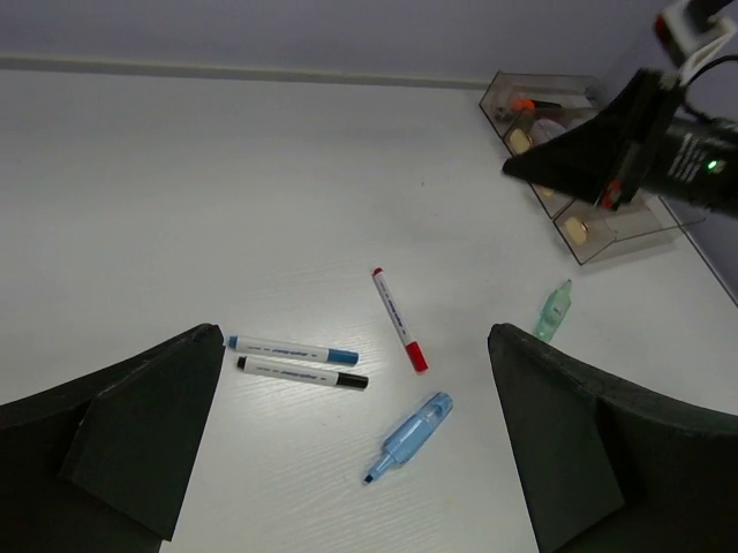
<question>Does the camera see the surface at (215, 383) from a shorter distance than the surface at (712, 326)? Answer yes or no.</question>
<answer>yes</answer>
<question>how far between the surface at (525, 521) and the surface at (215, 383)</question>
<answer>Best guess: 38.3 cm.</answer>
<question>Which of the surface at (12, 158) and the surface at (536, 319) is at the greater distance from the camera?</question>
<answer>The surface at (536, 319) is the more distant one.</answer>
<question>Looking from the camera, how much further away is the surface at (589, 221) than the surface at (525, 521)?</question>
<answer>Roughly 17.1 cm.</answer>
